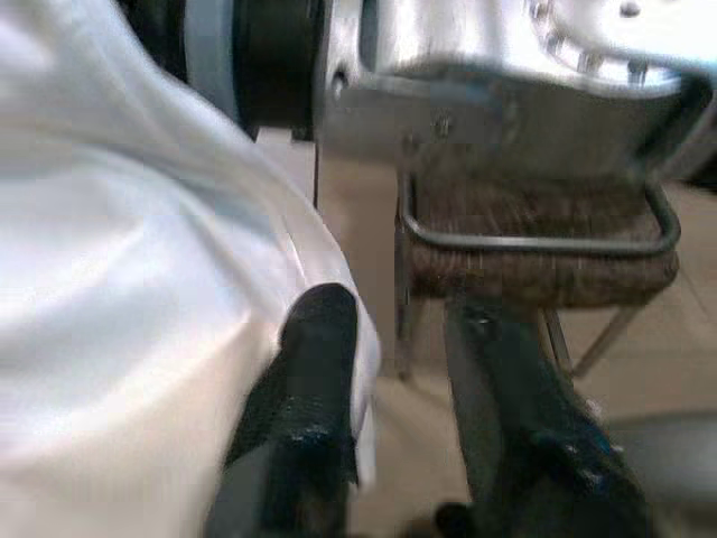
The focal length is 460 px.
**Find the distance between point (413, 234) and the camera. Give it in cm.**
The depth is 66.9 centimeters.

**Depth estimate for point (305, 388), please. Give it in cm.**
Approximately 6.6 centimeters.

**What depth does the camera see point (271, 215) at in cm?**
I'd say 12.4 centimeters.

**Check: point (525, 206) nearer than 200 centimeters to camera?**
Yes.

